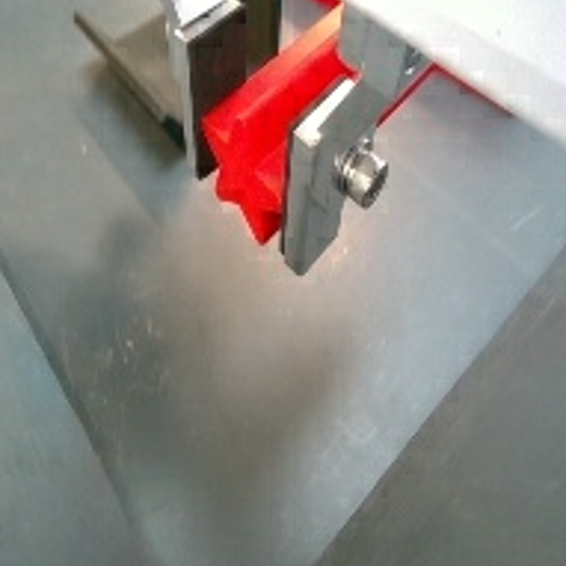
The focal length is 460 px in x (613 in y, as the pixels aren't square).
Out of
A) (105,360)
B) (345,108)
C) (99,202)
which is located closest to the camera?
(345,108)

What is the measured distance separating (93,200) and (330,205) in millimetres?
236

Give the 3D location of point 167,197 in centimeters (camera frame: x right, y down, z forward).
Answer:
(-7.9, -4.4, 30.9)

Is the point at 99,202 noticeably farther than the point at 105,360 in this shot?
Yes

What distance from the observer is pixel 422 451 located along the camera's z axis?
0.226m

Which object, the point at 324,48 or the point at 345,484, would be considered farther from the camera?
the point at 345,484

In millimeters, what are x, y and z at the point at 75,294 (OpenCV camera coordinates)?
(-126, 5, 271)

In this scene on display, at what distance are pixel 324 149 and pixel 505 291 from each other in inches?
8.75

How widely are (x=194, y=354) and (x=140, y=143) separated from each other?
0.140 meters

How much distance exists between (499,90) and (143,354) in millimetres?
225

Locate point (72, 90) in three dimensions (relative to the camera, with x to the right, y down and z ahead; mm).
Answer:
(-168, -116, 355)

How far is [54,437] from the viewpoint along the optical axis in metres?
0.209

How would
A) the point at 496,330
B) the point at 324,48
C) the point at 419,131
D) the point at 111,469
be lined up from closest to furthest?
the point at 324,48
the point at 111,469
the point at 496,330
the point at 419,131

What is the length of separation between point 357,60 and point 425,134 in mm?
265

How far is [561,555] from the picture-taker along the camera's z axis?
154 mm

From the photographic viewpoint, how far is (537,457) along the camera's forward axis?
7.39 inches

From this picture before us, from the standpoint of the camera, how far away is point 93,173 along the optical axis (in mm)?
316

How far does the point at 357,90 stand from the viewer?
108mm

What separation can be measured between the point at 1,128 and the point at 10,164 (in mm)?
34

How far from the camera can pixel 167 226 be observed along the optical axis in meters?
0.299

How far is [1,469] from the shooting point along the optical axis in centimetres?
18.0

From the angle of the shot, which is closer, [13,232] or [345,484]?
[345,484]

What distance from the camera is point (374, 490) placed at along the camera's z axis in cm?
22.6
